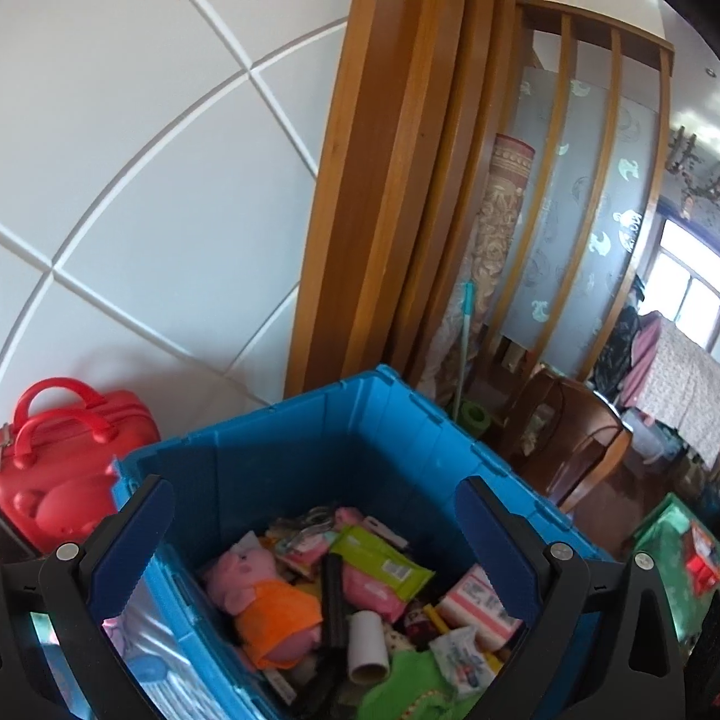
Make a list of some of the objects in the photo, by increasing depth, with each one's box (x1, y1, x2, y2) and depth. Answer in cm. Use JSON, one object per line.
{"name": "white cardboard tube", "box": [347, 610, 390, 686], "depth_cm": 27.9}
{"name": "pink plush pig", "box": [206, 548, 322, 669], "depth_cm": 32.0}
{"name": "pink white box", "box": [436, 564, 521, 651], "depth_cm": 35.4}
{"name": "green wipes package", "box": [330, 526, 434, 602], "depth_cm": 44.6}
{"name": "blue plastic bin", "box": [115, 366, 606, 720], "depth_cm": 56.4}
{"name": "wooden chair", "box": [497, 368, 632, 512], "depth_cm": 84.7}

